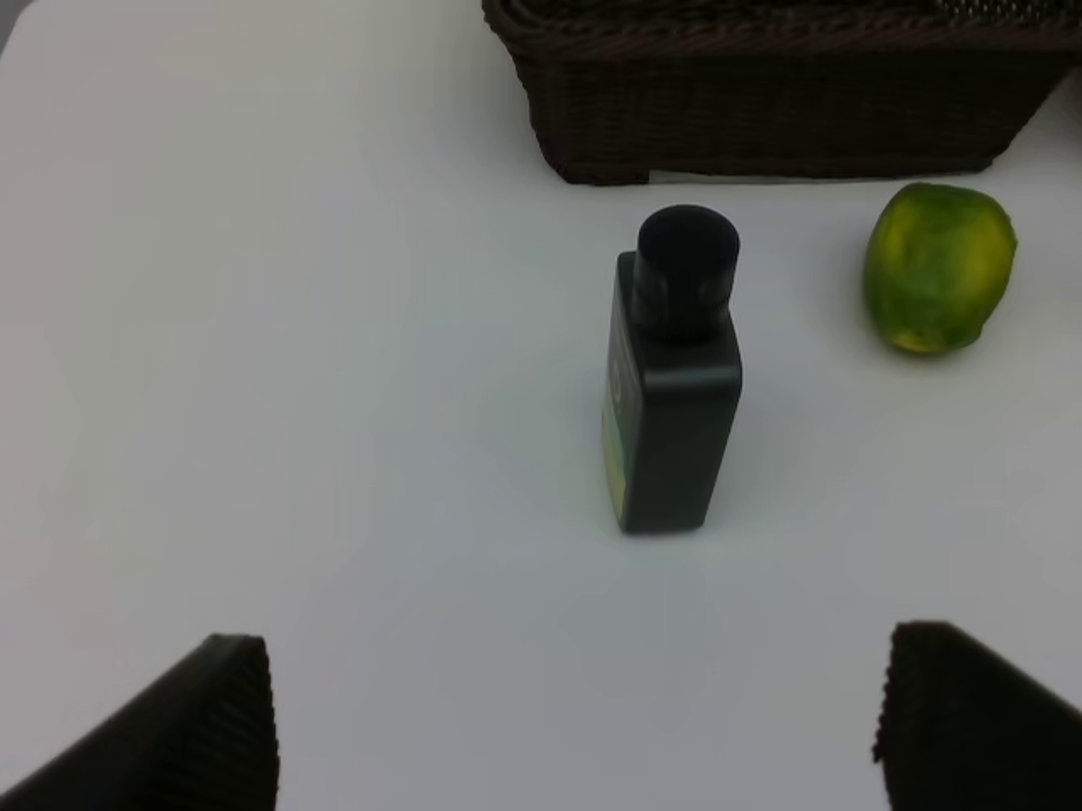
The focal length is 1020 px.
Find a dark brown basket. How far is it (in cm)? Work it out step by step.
Position in the image: (839, 88)
Opposite edges: (528, 92), (1049, 92)
Span in pixels = 1049 - 528 = 521 px
True span ~ 24.2 cm
Distance = focal length * true span / span in pixels = 1020 * 24.2 / 521 = 47.4 cm
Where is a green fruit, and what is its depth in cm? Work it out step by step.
Position in the image: (940, 249)
Opposite edges: (920, 351), (954, 188)
Span in pixels = sqrt((954 - 920)**2 + (351 - 188)**2) = 167 px
True span ~ 7.6 cm
Distance = focal length * true span / span in pixels = 1020 * 7.6 / 167 = 46.4 cm
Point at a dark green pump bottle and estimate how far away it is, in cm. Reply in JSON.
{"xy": [673, 353], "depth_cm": 33.6}
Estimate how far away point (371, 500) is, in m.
0.42
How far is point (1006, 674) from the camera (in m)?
0.10
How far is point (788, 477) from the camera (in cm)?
43.0
